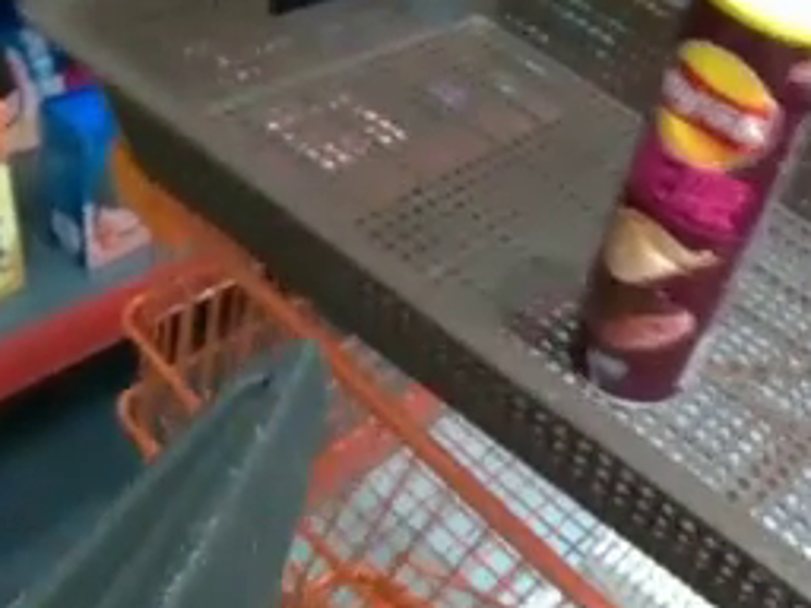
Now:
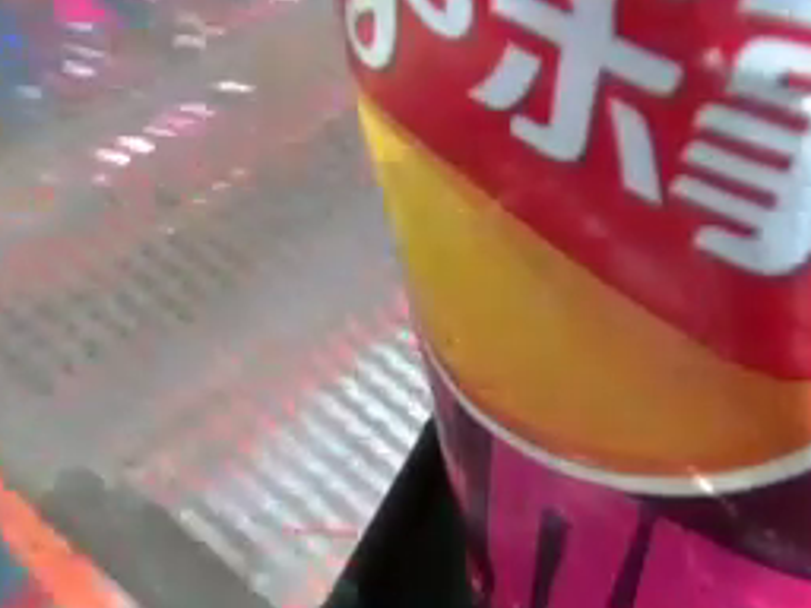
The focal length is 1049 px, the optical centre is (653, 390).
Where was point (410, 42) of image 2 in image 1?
moved
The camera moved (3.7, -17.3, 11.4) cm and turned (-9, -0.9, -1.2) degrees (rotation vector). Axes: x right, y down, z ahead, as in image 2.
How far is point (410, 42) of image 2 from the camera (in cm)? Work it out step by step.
Same point in image 1: it moved, so can't triangulate
Depth ≈ 5.2 cm
